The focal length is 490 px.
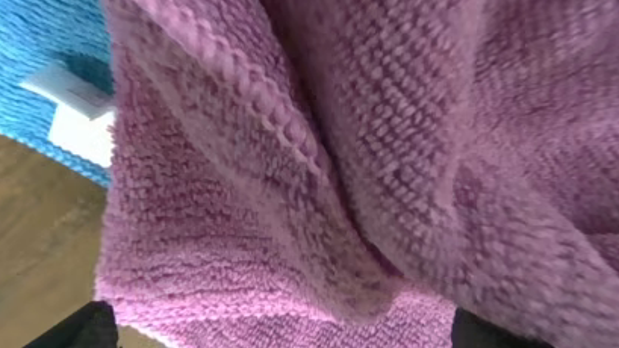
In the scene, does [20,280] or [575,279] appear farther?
[20,280]

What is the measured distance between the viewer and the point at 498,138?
0.292ft

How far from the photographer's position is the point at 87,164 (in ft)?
0.425

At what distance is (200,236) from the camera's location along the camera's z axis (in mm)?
114

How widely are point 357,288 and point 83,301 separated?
8.9cm

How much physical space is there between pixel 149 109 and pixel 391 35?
0.063 m

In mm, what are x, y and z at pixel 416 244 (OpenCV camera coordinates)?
(14, 9, 68)

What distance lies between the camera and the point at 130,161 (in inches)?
4.29

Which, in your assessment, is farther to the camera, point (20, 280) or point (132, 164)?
point (20, 280)

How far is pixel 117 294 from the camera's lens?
11.7 cm

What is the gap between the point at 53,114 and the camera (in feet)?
0.410

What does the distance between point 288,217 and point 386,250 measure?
0.055 feet

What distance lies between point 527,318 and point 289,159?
0.040 metres

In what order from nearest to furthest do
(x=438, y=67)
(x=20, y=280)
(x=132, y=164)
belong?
(x=438, y=67), (x=132, y=164), (x=20, y=280)

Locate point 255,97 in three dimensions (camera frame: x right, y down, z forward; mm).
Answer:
(-8, -11, 68)

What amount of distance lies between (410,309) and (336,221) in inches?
2.37

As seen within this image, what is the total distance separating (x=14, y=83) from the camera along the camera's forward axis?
0.395 feet

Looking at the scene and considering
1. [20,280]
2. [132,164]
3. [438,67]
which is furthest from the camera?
[20,280]

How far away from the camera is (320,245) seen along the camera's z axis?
0.080 meters

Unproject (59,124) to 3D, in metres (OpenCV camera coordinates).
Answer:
(-0.065, -0.013, 0.124)

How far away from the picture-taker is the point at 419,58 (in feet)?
0.202

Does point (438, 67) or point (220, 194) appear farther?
point (220, 194)

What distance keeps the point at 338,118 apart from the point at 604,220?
69 millimetres
